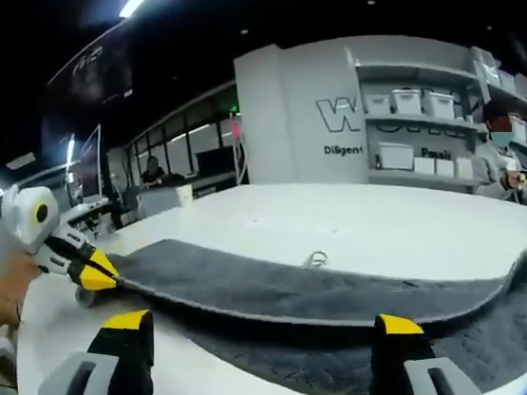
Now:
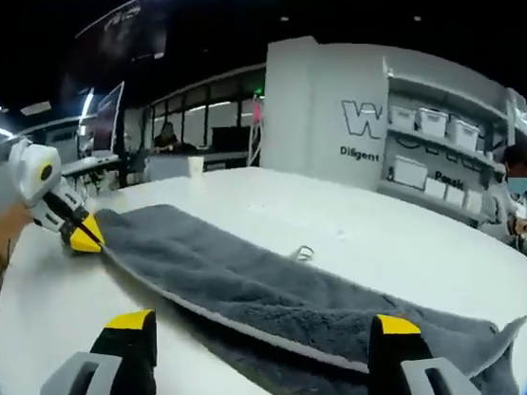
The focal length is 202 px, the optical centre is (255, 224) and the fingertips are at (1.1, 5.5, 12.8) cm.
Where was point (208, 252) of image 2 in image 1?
[219, 276]
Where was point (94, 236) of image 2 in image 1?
[106, 271]
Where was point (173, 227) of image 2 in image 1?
[179, 259]
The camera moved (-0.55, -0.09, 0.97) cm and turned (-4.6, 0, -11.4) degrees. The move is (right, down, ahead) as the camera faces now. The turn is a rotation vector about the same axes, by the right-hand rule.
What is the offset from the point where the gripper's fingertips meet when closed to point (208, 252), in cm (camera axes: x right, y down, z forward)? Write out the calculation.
In image 1: (219, 276)
Lens distortion: small
Corrected for the turn = (219, 276) rotated by (4.6, 0, 11.4) degrees = (212, 251)
Disparity in x = 212 − 208 = 4 px, too small to triangulate
Estimated depth ≈ 27.6 cm
Right of the camera = (x − centre x) × depth ÷ focal length = (208 − 255) × 27.6 ÷ 202 = -6.4 cm
Down from the camera = (y − centre y) × depth ÷ focal length = (252 − 224) × 27.6 ÷ 202 = 3.8 cm
From the fingertips = (right, down, depth) − fingertips = (-6.4, 3.8, 27.6) − (1.1, 5.5, 12.8) = (-7.5, -1.7, 14.8) cm
Between the fingers? no
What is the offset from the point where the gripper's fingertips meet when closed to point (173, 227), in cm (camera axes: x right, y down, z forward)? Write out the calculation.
In image 1: (179, 259)
Lens distortion: small
Corrected for the turn = (179, 259) rotated by (4.6, 0, 11.4) degrees = (176, 227)
Disparity in x = 176 − 173 = 3 px, too small to triangulate
Estimated depth ≈ 33.9 cm
Right of the camera ≈ -14.6 cm
Down from the camera ≈ 0.6 cm
From the fingertips = (right, down, depth) − fingertips = (-14.6, 0.6, 33.9) − (1.1, 5.5, 12.8) = (-15.7, -4.9, 21.1) cm
Between the fingers? no
